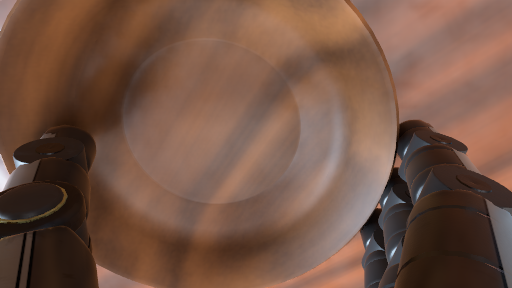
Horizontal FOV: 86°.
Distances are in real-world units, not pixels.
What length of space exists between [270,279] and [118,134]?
5.41 inches

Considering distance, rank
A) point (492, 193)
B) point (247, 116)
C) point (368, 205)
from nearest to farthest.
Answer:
point (492, 193), point (368, 205), point (247, 116)

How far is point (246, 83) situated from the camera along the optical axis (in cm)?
16.6

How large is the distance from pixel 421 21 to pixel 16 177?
0.691ft

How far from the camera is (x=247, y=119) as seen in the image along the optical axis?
17.7 centimetres

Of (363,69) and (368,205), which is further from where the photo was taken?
(368,205)

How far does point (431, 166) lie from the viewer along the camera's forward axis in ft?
0.333

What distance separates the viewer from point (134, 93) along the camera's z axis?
16.8cm

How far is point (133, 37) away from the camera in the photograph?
0.488ft

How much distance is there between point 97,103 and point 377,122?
159 millimetres

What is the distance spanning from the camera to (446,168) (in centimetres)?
9.3

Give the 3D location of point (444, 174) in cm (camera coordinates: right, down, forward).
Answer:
(6.1, 1.0, 8.9)

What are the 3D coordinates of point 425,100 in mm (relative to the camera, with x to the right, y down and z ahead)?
(111, -28, 180)

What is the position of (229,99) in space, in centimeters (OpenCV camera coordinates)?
(-1.6, -2.8, 17.1)

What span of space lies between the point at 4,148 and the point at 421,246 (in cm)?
17.9

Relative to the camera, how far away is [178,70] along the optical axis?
0.163 m

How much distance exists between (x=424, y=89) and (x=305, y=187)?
99mm

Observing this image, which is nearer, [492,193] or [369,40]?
[492,193]

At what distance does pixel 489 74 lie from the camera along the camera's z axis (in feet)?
0.567

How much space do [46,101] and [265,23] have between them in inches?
4.84

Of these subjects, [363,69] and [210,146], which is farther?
[210,146]

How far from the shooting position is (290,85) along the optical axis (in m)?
0.167

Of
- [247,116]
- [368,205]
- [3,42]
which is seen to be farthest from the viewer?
[247,116]
